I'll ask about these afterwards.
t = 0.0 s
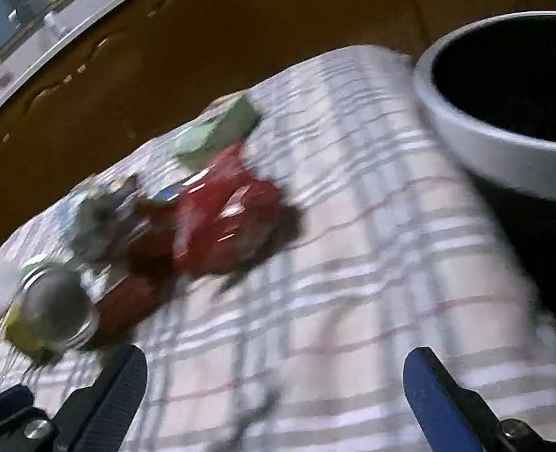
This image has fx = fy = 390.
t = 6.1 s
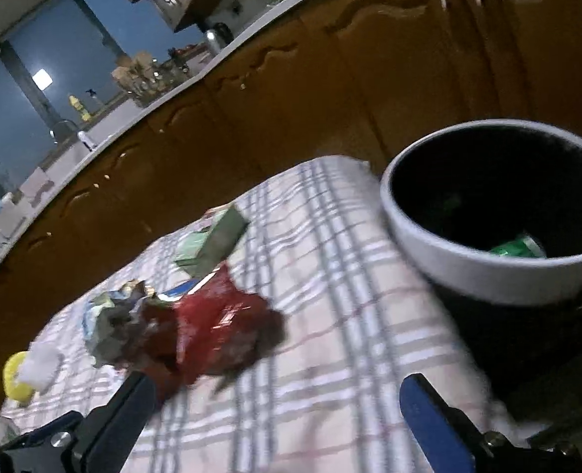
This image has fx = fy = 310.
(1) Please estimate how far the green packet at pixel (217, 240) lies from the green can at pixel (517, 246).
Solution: 30.0 centimetres.
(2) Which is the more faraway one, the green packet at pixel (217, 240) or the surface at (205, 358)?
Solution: The green packet at pixel (217, 240).
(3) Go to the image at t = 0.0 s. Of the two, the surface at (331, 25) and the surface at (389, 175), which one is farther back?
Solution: The surface at (331, 25).
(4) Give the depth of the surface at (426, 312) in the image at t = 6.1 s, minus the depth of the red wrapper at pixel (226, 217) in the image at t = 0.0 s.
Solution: -6.3 centimetres.
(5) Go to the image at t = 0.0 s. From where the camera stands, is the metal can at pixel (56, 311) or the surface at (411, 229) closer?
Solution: The surface at (411, 229).
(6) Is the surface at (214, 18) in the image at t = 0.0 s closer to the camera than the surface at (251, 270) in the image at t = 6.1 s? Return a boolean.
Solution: False
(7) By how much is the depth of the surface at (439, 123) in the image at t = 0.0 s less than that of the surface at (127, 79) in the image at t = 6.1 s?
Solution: 126.8 centimetres.
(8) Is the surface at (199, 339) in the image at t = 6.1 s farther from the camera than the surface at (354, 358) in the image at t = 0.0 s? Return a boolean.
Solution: True
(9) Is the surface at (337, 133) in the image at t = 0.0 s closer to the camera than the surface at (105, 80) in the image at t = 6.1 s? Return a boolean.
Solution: True
